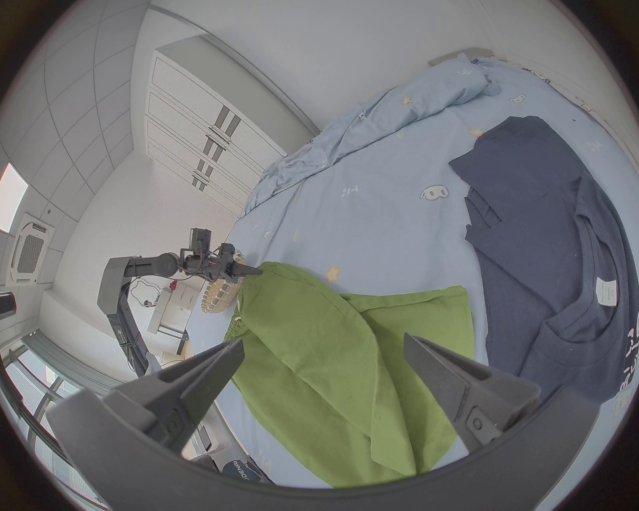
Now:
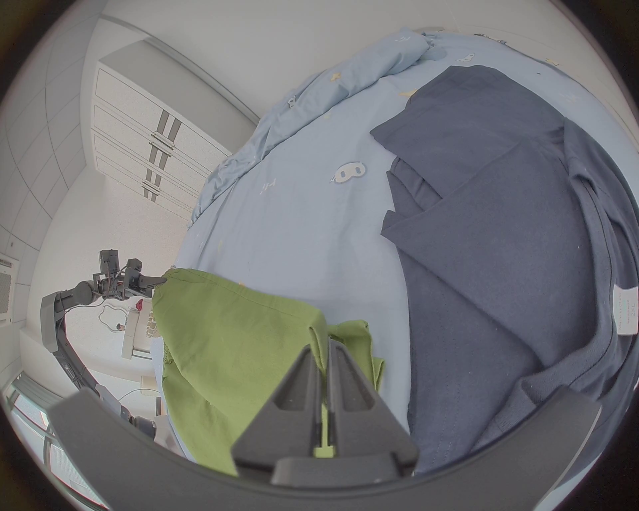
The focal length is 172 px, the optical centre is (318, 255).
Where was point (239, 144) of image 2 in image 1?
[295, 147]
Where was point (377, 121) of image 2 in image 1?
[453, 154]
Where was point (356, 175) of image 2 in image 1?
[442, 196]
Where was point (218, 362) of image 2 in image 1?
[327, 327]
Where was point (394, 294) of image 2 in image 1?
[473, 275]
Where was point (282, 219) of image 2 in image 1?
[376, 220]
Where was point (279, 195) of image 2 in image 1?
[367, 200]
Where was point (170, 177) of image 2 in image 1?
[222, 170]
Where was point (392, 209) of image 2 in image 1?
[470, 223]
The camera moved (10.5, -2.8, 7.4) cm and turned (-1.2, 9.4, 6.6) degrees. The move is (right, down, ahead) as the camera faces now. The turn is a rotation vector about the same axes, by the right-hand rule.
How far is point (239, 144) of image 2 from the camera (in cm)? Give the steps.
In image 1: (295, 147)
Lens distortion: too large to triangulate
Depth: about 115.3 cm
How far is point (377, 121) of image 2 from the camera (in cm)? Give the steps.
In image 1: (453, 154)
Lens distortion: too large to triangulate
Depth: about 22.0 cm
